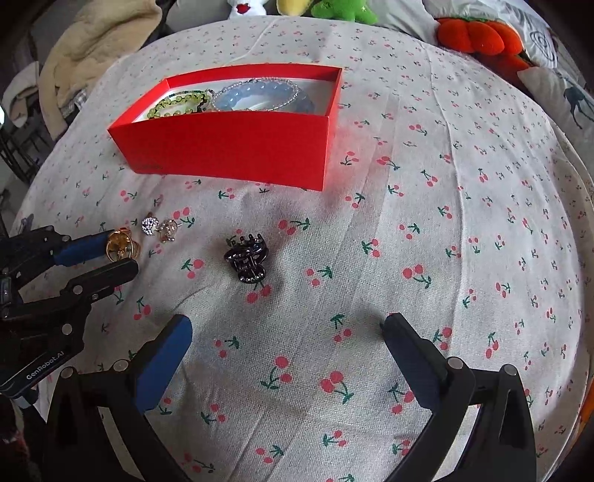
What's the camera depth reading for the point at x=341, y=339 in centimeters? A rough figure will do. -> 11
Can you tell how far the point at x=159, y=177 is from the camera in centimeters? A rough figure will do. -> 17
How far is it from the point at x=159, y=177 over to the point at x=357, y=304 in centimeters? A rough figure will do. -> 18
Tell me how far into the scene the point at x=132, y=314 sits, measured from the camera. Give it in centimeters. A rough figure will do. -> 11
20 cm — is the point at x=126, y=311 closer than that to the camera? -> Yes
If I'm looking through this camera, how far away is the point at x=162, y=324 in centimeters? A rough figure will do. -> 11
